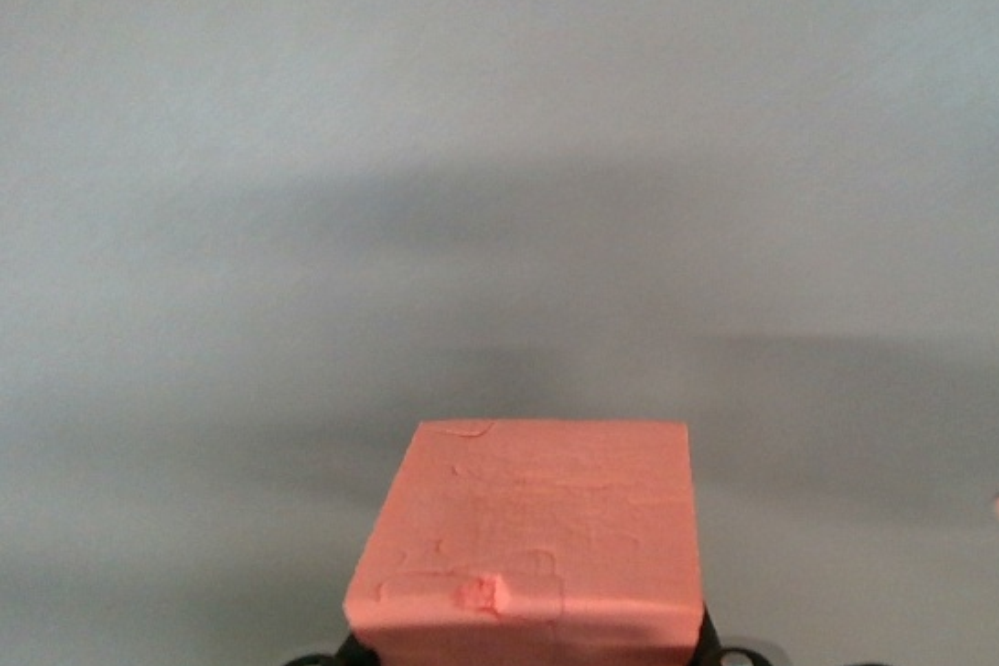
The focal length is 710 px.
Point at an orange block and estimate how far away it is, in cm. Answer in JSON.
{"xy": [526, 597], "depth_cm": 12.0}
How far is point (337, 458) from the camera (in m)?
0.32
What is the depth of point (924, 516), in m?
0.27
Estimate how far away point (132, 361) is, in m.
0.33
